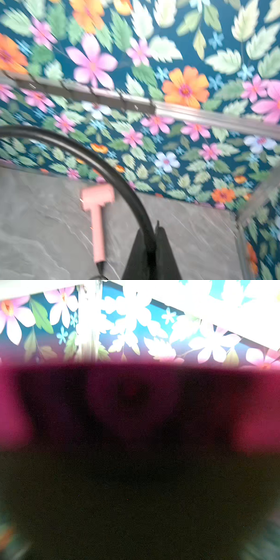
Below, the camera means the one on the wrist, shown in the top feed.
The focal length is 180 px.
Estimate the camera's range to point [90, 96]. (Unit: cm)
48.2 cm
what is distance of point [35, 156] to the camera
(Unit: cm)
71.3 cm
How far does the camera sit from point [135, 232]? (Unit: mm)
618 mm
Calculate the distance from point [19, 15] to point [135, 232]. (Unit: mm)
653 mm
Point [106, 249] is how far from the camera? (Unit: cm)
57.8 cm
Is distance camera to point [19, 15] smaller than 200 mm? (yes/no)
No
